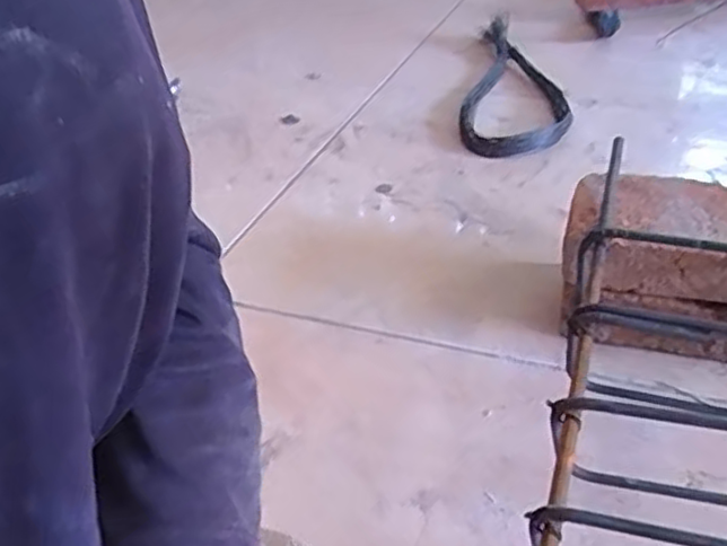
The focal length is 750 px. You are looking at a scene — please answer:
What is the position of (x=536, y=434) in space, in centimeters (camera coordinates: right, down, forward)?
(11.9, 11.1, 51.3)

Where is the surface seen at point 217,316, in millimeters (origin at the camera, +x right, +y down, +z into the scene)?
(-61, 18, 317)

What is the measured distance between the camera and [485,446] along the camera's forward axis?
0.517 m

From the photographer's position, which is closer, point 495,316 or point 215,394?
point 215,394

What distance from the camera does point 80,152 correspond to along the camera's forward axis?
0.513 feet

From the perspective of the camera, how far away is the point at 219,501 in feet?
0.944

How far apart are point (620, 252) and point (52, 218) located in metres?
0.453

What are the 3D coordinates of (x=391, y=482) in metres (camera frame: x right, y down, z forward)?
(0.019, 0.138, 0.501)

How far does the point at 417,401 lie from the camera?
0.555 metres

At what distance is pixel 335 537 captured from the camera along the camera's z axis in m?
0.471

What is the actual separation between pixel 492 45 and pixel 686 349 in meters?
0.659

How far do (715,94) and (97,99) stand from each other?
980 millimetres

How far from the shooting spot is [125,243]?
18.6 cm

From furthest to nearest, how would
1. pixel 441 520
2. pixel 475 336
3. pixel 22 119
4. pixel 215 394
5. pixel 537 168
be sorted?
pixel 537 168
pixel 475 336
pixel 441 520
pixel 215 394
pixel 22 119

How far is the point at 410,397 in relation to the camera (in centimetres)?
55.8

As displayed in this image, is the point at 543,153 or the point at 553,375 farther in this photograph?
the point at 543,153

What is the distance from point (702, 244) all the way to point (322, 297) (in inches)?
12.46

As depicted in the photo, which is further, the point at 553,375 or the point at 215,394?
the point at 553,375

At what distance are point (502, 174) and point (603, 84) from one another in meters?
0.366

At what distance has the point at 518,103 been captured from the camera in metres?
0.949

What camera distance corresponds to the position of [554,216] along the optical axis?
29.09 inches

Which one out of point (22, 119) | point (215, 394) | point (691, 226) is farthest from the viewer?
point (691, 226)

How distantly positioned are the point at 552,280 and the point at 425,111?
37.1 centimetres
